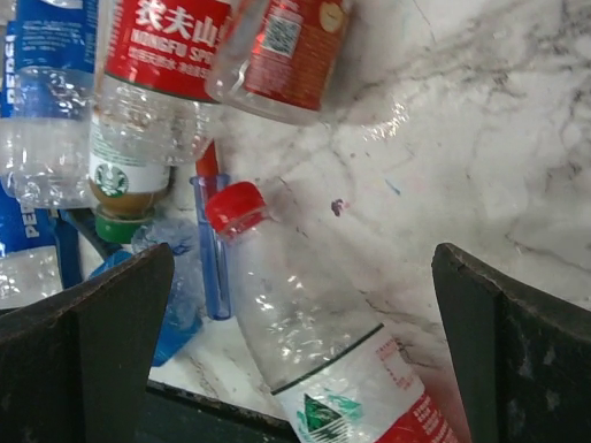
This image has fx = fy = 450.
How far forward along the tool axis does the green cap near (114, 228) sit relative to the gripper's fingertips?
(A) 5.9 inches
(B) 4.1 inches
Answer: (B) 4.1 inches
how much left or right till im lined up with the green cap near (114, 228)
(A) left 5.3 inches
(B) right 5.3 inches
Answer: (A) left 5.3 inches
How far do I need to slide sideways to line up with the bottle near (359, 411)?
(A) right 0.9 inches
(B) left 0.9 inches
Answer: (A) right 0.9 inches
